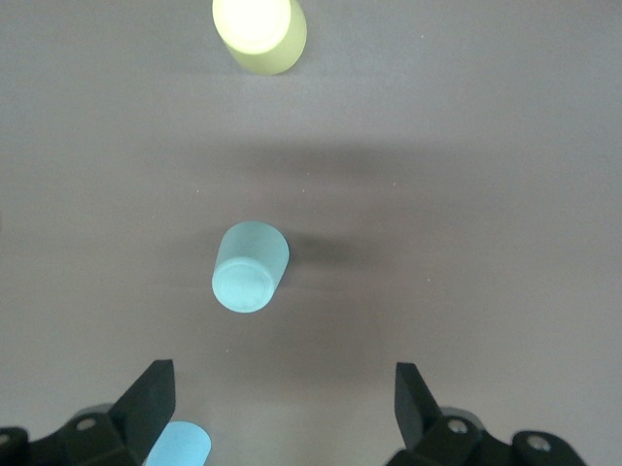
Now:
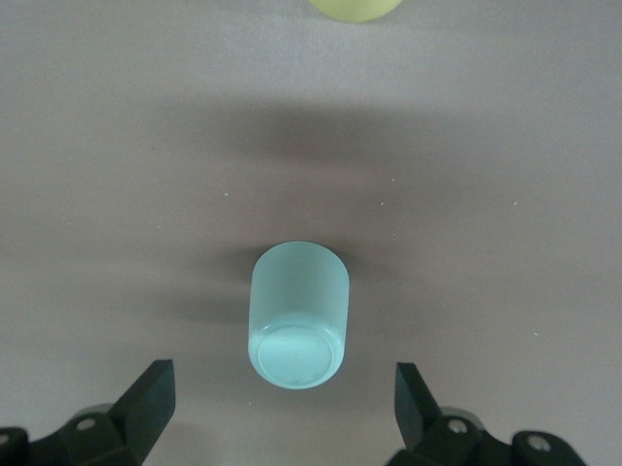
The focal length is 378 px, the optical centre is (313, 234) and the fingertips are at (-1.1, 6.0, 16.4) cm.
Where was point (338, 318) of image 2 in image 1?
[272, 265]
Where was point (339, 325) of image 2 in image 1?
[272, 269]
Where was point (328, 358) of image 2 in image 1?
[264, 289]
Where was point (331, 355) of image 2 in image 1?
[266, 287]
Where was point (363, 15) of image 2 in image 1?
[273, 69]
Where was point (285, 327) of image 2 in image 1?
[234, 267]
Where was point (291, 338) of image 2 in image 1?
[239, 274]
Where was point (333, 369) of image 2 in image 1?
[267, 296]
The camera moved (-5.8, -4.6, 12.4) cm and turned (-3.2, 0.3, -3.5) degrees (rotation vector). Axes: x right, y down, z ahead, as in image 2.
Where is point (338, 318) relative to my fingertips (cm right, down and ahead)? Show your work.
Same point in image 1: (272, 265)
Lens distortion: small
Without the rotation = (272, 265) rotated by (3.2, -0.3, 3.5) degrees = (269, 241)
Parallax in y = 241 - 318 = -77 px
Pixels from centre = 241 - 234 = 7 px
Depth = (focal length × move down - pixels from centre × move ahead) / parallax = (378 × (-4.6) - 7 × 12.4) / (-77) = (-1738.8 - 86.8) / (-77) = -1825.6 / (-77) = 23.7 cm
Right of the camera = (x - centre x) × depth / focal length = (338 - 313) × 23.7 / 378 = 1.6 cm
Down from the camera = (y - centre y) × depth / focal length = (318 - 234) × 23.7 / 378 = 5.3 cm
From the fingertips = (right, down, depth) - fingertips = (1.6, 5.3, 23.7) - (-1.1, 6.0, 16.4) = (2.7, -0.7, 7.3) cm
Between the fingers? no
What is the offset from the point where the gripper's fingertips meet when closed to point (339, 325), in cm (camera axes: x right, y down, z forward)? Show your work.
Same point in image 1: (272, 269)
Lens distortion: small
Without the rotation = (272, 269) rotated by (3.2, -0.3, 3.5) degrees = (269, 245)
Parallax in y = 245 - 325 = -80 px
Pixels from centre = 245 - 234 = 11 px
Depth = (focal length × move down - pixels from centre × move ahead) / parallax = (378 × (-4.6) - 11 × 12.4) / (-80) = (-1738.8 - 136.4) / (-80) = -1875.2 / (-80) = 23.4 cm
Right of the camera = (x - centre x) × depth / focal length = (339 - 313) × 23.4 / 378 = 1.6 cm
Down from the camera = (y - centre y) × depth / focal length = (325 - 234) × 23.4 / 378 = 5.6 cm
From the fingertips = (right, down, depth) - fingertips = (1.6, 5.6, 23.4) - (-1.1, 6.0, 16.4) = (2.7, -0.4, 7.0) cm
Between the fingers? no
